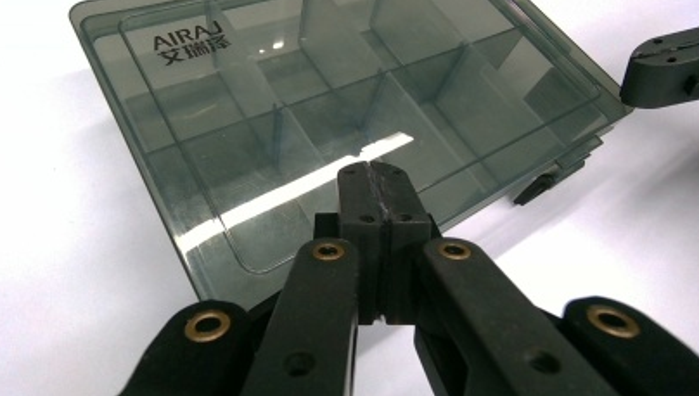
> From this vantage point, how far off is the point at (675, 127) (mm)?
246mm.
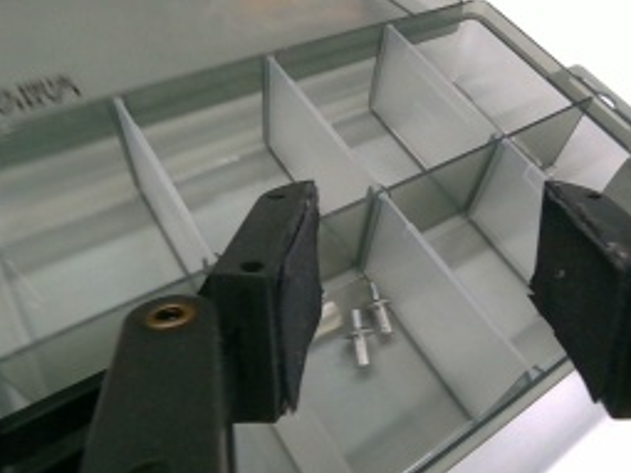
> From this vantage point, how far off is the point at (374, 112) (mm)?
223mm.
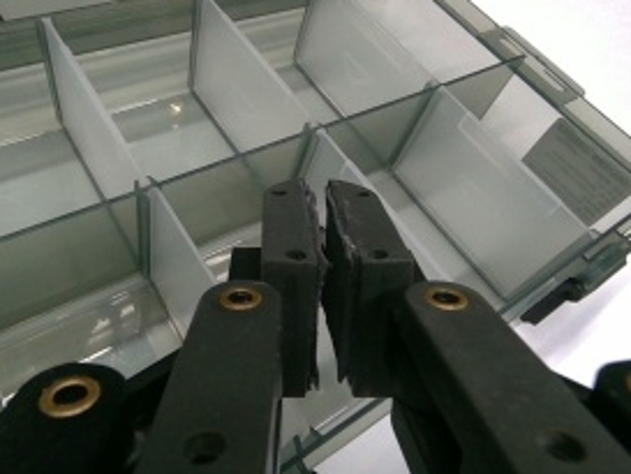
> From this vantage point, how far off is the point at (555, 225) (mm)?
144mm.
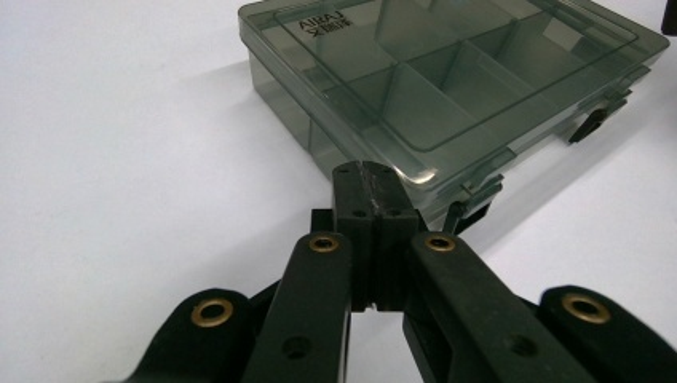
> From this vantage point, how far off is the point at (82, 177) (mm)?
158mm.
